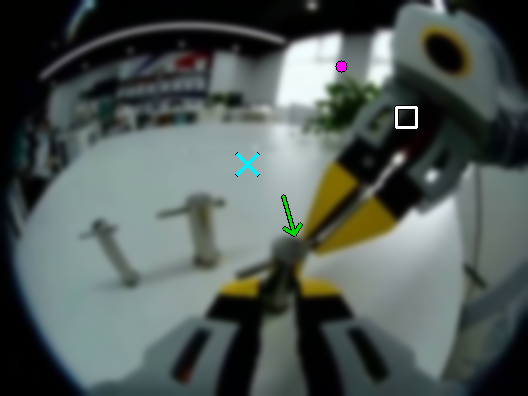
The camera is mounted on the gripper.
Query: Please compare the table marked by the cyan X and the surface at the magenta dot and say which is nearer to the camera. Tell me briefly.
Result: That's the table marked by the cyan X.
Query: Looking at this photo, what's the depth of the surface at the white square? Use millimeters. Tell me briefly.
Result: Maybe 75 millimeters.
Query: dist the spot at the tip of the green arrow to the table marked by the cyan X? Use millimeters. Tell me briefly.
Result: approx 223 millimeters
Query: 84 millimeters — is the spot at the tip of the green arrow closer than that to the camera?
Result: No
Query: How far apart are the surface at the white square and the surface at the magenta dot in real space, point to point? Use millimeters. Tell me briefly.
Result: Around 3174 millimeters.
